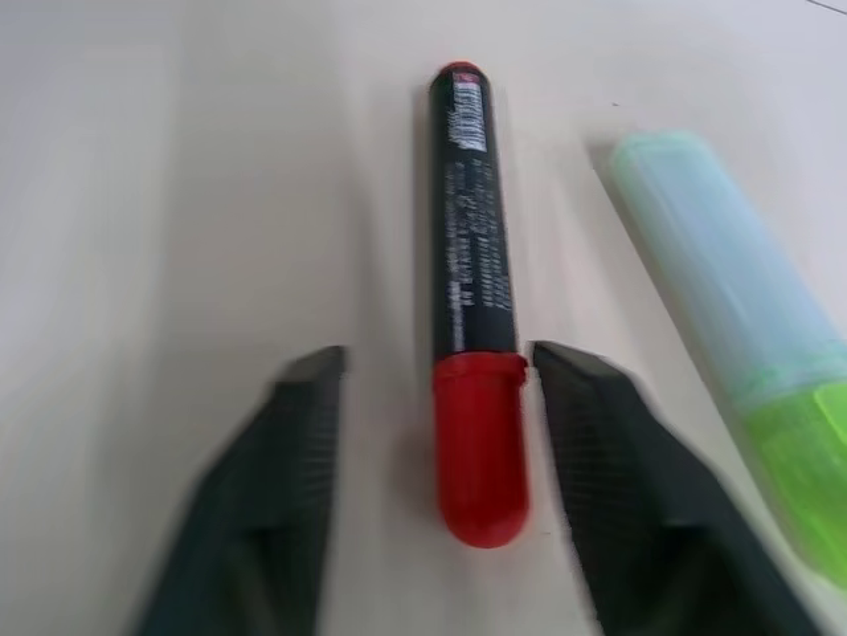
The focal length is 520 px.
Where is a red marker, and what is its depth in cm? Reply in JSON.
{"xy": [478, 374], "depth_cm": 9.9}
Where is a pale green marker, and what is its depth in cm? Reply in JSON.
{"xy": [774, 351], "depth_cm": 10.7}
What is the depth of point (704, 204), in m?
0.127
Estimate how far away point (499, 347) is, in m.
0.103
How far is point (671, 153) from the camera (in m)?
0.136
